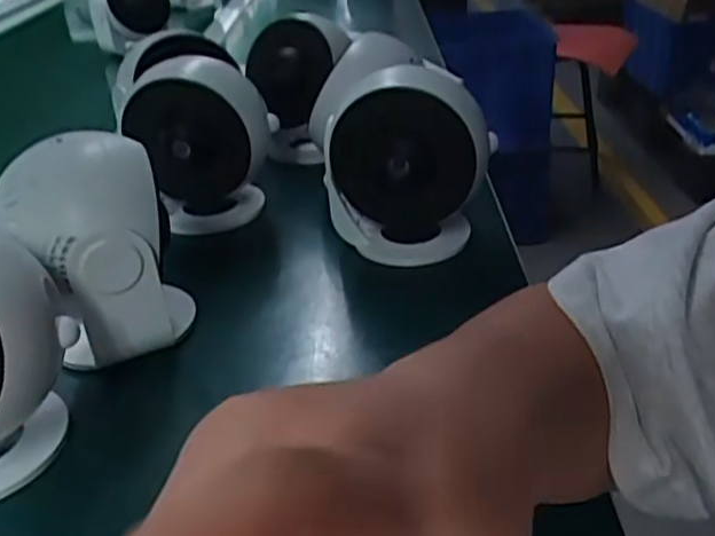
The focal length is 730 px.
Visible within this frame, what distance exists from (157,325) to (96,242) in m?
0.065

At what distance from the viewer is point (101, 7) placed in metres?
1.185

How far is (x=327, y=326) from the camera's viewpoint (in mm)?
487

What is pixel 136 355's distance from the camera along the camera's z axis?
0.460 meters

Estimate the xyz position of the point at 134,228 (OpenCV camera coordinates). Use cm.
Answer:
(-12.5, -2.2, 42.1)

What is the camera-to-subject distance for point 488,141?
21.51 inches

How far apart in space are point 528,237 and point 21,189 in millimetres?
1806

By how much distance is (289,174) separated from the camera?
71.3 centimetres

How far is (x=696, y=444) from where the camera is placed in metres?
0.257

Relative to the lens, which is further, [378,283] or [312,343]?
[378,283]

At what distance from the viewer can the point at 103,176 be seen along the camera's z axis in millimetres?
429

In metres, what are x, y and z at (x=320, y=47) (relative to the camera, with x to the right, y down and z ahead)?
(-0.040, -0.239, 0.801)

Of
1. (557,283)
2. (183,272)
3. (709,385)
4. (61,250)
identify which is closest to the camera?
(709,385)

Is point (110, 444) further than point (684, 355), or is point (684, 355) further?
point (110, 444)

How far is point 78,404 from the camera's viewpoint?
0.442m

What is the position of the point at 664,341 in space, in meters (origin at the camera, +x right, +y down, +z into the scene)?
(0.110, 0.027, 0.259)

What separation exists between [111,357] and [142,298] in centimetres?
4.6

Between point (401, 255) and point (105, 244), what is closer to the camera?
point (105, 244)

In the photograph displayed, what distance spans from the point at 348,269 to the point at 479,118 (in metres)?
0.152

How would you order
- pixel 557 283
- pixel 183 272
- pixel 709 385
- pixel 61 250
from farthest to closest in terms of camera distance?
pixel 183 272, pixel 61 250, pixel 557 283, pixel 709 385

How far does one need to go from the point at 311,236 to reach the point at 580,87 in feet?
5.732

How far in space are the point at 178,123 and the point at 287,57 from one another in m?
0.179

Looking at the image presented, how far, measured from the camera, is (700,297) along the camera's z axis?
252mm
